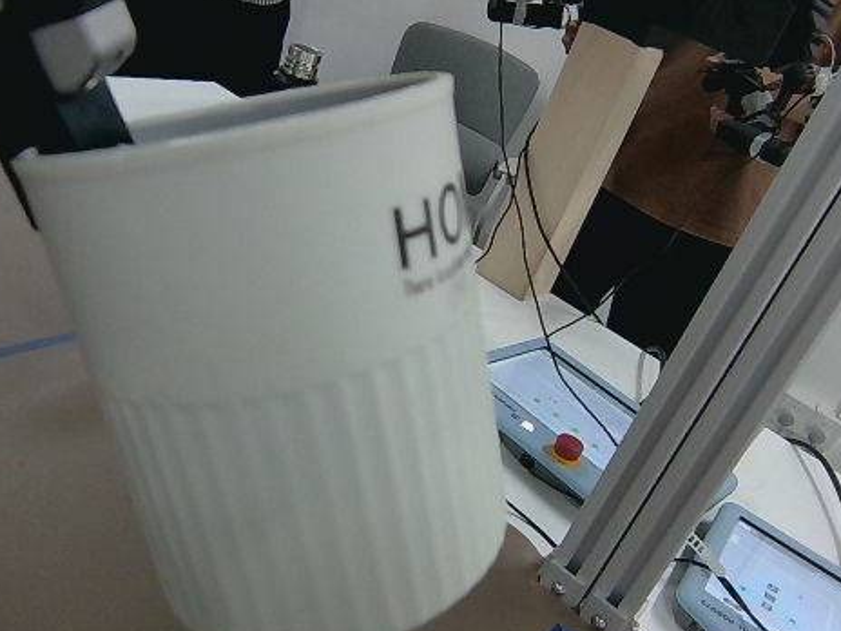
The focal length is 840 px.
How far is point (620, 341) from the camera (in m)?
1.24
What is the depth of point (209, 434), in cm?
15.5
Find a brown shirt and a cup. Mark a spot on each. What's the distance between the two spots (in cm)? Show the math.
Brown shirt: at (682, 176), depth ≈ 144.6 cm
Cup: at (263, 263), depth ≈ 14.3 cm
Difference across the image ≈ 54.0 cm
Depth difference = 144.6 - 14.3 = 130.3 cm
Total distance = sqrt(difference across the image^2 + depth difference^2) = sqrt(54.0^2 + 130.3^2) = 141.0 cm
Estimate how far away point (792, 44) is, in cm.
100.3
